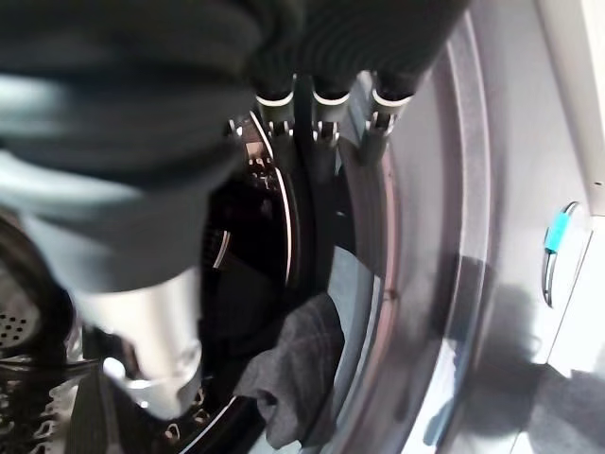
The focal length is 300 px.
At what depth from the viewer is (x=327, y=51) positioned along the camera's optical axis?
67mm

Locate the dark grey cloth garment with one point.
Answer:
[298,364]

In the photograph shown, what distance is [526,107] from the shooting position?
0.688 feet

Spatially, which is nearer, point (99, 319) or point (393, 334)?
point (99, 319)

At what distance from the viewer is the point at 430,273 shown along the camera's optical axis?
20.7 centimetres

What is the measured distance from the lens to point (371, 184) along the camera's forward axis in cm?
17.2

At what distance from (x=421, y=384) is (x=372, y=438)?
53 millimetres

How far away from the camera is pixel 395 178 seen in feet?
0.576

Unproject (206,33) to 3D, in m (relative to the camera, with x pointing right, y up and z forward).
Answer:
(-0.013, 0.034, 0.050)

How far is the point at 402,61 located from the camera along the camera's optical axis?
0.237 feet

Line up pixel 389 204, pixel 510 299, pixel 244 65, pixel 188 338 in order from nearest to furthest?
pixel 244 65 < pixel 188 338 < pixel 389 204 < pixel 510 299

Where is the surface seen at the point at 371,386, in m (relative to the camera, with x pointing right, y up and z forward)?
(0.056, -0.097, 0.200)

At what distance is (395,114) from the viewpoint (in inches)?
4.63

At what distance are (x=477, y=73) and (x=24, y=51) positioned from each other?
0.728 feet

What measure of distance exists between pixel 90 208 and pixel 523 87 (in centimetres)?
26.6

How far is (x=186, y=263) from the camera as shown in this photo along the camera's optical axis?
7.7 centimetres

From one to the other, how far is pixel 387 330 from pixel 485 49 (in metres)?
0.184
